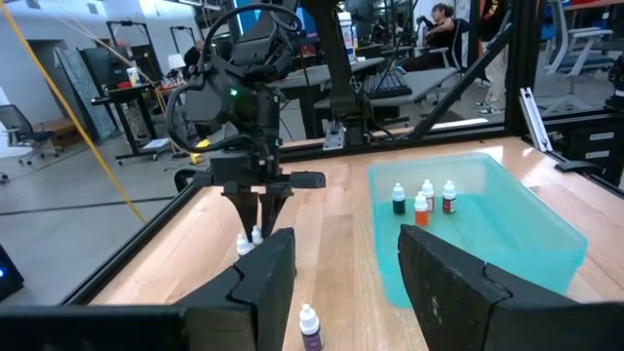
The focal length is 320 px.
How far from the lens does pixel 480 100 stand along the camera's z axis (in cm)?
350.2

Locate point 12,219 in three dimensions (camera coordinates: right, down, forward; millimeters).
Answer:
(-3070, 417, 3172)

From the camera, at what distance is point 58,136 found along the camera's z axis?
4925 mm

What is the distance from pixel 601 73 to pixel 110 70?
18.042ft

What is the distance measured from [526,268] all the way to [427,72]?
1.220 metres

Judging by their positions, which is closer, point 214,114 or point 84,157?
point 214,114

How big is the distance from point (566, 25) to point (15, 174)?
7.133 meters

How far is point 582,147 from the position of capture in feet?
2.272

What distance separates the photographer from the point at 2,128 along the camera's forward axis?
4.545 meters

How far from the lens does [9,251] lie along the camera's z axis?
2540 millimetres

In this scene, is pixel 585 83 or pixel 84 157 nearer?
pixel 585 83

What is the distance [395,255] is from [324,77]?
2.876 feet

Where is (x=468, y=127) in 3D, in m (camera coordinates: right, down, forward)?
(0.371, -0.125, 0.759)

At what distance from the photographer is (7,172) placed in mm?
4535

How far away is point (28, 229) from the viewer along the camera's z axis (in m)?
2.875

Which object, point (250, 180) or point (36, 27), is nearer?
point (250, 180)

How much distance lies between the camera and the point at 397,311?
0.322 meters
